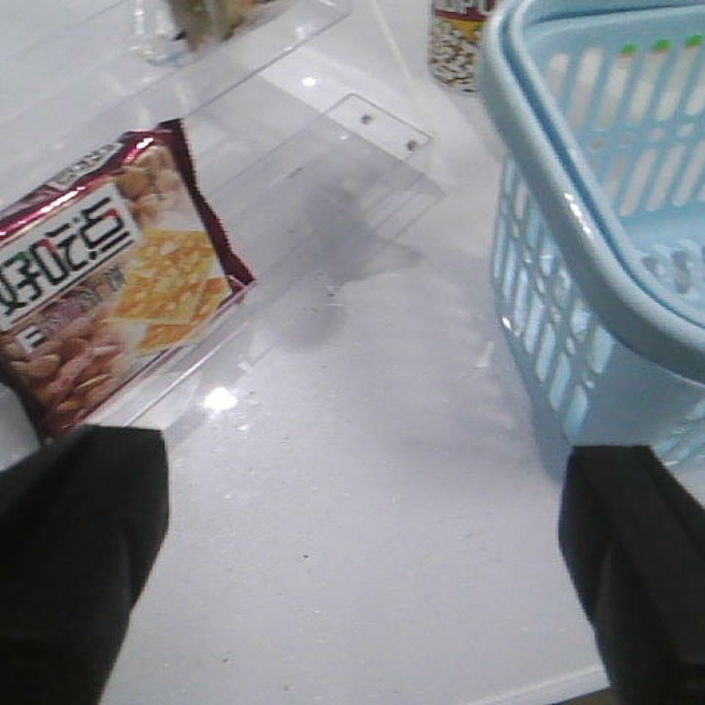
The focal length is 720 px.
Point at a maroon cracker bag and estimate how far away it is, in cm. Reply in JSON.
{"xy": [90, 281], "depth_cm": 35.8}
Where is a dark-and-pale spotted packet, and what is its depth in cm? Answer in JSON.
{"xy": [463, 41], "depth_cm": 55.5}
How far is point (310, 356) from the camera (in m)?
0.441
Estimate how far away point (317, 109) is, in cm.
58.0
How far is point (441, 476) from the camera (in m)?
0.397
